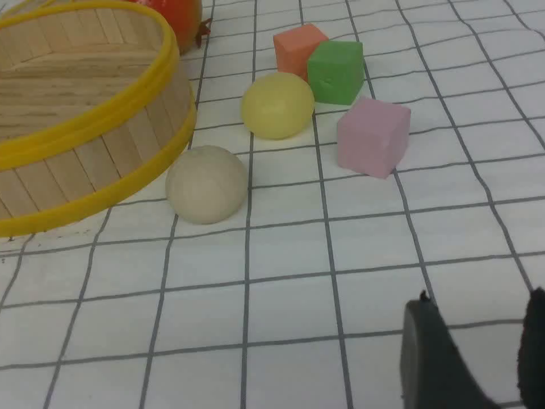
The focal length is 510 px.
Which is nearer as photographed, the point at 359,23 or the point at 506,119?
the point at 506,119

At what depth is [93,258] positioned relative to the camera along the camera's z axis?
1.098ft

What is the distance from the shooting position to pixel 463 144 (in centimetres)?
36.8

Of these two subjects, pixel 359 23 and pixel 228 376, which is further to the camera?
pixel 359 23

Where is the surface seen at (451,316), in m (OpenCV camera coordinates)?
(0.094, 0.059, 0.270)

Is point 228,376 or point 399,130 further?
point 399,130

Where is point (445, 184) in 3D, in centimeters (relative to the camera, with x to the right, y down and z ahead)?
(11.5, -1.3, 34.2)

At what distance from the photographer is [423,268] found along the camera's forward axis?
294 mm

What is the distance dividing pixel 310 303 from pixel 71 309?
0.480 ft

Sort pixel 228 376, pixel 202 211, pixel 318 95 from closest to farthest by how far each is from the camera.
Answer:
pixel 228 376
pixel 202 211
pixel 318 95

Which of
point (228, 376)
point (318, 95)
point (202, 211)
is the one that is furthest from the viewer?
point (318, 95)

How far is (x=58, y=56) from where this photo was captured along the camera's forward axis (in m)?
0.474

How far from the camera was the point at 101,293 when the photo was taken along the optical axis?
320 millimetres

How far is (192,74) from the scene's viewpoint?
516 millimetres

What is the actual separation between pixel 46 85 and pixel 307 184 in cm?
25.9

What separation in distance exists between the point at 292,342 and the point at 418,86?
26.0cm

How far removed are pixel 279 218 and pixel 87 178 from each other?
132 mm

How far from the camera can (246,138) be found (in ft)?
1.372

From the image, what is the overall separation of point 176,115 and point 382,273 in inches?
7.97

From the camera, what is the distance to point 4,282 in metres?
0.336

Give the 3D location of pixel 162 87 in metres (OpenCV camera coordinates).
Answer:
(-0.078, -0.083, 0.371)

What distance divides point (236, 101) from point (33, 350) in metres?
0.264

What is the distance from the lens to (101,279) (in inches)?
12.85
